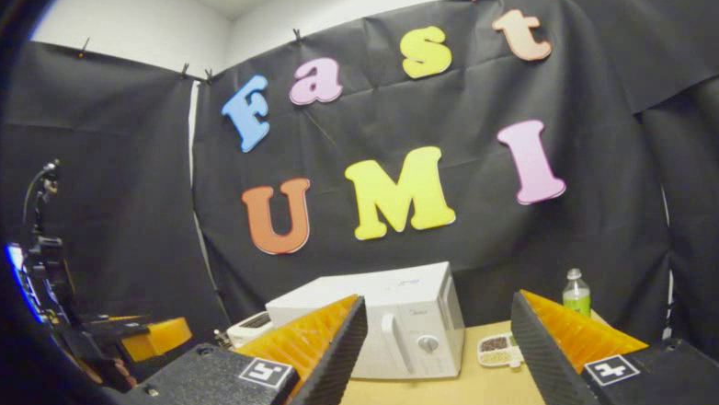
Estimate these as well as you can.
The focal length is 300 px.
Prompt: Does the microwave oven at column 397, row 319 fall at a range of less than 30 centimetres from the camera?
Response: No.

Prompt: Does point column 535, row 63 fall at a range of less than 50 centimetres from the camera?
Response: No.

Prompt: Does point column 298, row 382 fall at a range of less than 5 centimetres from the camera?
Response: No.

